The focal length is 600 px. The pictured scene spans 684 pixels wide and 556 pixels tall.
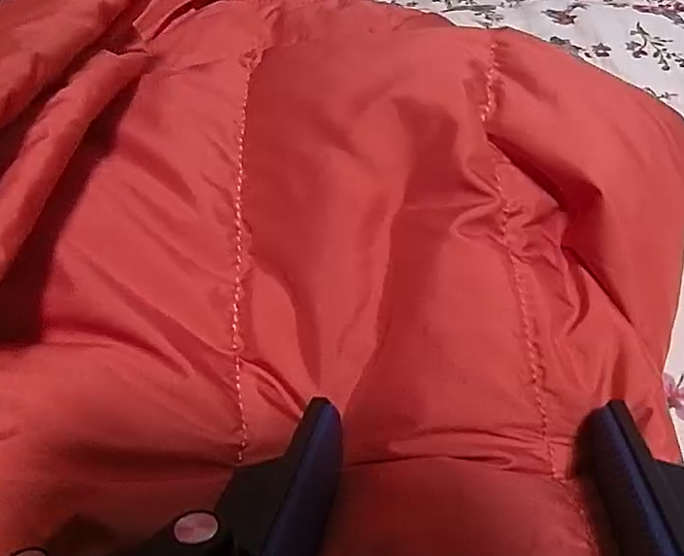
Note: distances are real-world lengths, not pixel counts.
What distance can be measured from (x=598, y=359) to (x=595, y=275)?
0.061ft

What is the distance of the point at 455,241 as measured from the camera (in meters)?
0.118

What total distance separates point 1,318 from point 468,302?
101mm

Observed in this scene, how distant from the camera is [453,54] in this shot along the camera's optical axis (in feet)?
0.454

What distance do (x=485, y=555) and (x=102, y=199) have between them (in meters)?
0.109

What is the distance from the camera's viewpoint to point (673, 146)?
0.433ft

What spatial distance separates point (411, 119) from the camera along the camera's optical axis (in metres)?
0.131

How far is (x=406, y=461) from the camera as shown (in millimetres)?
100

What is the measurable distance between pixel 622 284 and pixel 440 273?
39 millimetres

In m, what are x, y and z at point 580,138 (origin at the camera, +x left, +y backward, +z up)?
(-0.052, -0.123, 0.031)

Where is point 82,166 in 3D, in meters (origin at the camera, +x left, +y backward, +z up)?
(0.065, -0.136, 0.026)

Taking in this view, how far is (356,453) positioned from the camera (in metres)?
0.107

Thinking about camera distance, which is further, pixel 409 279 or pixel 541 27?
pixel 541 27

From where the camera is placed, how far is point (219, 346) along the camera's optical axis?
12.1 cm

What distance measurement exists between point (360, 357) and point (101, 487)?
0.059m

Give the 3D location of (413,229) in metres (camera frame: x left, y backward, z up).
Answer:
(-0.015, -0.124, 0.010)

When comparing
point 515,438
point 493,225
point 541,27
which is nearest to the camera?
point 515,438

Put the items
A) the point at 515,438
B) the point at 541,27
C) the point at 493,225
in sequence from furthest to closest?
the point at 541,27, the point at 493,225, the point at 515,438

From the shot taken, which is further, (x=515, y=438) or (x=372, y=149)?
(x=372, y=149)

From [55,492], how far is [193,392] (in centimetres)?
3.6

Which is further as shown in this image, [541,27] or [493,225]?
[541,27]

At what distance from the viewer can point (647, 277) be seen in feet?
0.380

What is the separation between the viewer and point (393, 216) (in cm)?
12.7
